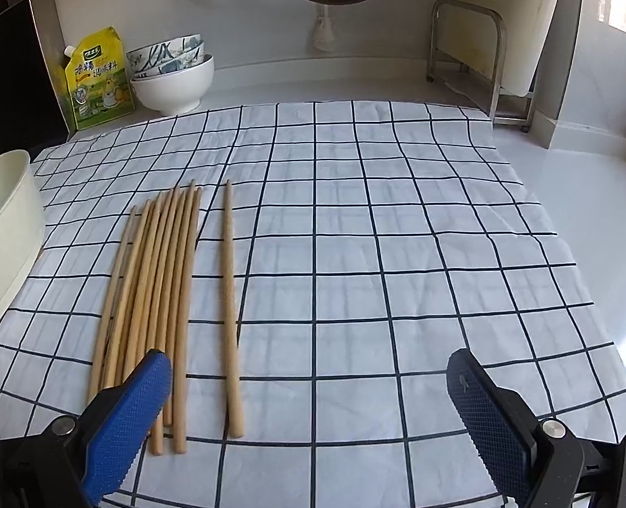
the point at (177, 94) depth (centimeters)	44
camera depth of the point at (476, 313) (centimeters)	21
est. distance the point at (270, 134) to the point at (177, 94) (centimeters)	18
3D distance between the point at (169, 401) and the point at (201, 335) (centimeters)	5
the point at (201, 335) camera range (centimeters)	21
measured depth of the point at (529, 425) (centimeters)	6
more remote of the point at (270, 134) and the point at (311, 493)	point at (270, 134)
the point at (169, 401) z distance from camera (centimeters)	17
